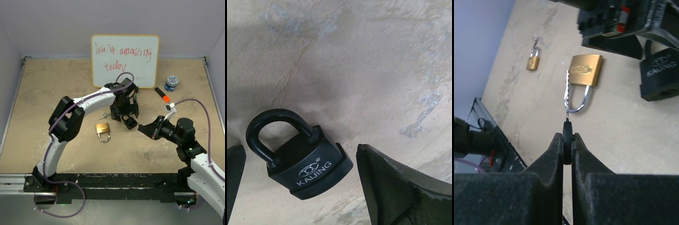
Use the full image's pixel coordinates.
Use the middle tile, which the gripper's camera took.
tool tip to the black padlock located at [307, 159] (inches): 0.4
